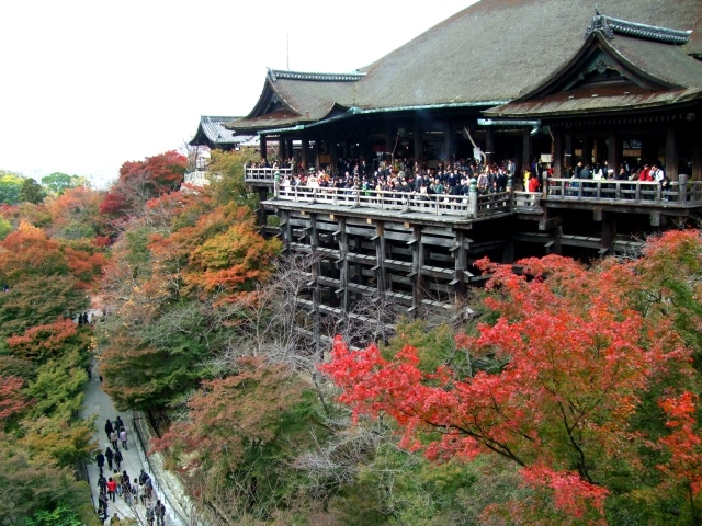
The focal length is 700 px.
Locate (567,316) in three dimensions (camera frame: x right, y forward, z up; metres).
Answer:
(3.19, 10.34, -0.78)

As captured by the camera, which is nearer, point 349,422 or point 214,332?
point 349,422

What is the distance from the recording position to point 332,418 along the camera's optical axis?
62.6ft

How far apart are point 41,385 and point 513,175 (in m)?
20.0

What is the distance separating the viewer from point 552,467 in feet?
31.4

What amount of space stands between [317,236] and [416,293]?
650 centimetres

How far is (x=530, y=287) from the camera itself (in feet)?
42.7

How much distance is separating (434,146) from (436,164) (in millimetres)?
1090

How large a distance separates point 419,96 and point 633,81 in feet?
31.2

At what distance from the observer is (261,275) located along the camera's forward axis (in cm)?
2753

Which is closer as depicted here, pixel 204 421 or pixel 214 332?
pixel 204 421

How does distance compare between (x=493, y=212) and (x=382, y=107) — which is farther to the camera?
(x=382, y=107)

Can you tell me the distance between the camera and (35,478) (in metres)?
19.9

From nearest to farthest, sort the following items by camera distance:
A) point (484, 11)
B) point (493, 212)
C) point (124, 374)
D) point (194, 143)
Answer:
point (493, 212)
point (124, 374)
point (484, 11)
point (194, 143)

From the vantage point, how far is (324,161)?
109 feet

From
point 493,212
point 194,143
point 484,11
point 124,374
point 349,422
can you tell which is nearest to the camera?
point 349,422

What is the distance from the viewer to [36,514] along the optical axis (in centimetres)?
1967

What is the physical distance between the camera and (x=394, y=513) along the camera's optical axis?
14.7 m

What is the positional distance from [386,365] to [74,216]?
47.1 m

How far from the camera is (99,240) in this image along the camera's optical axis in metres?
46.7

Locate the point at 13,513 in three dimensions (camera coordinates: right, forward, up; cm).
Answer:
(-931, 1939, -691)

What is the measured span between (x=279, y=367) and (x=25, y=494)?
7.97 meters

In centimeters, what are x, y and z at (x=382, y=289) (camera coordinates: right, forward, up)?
(111, 2500, -96)
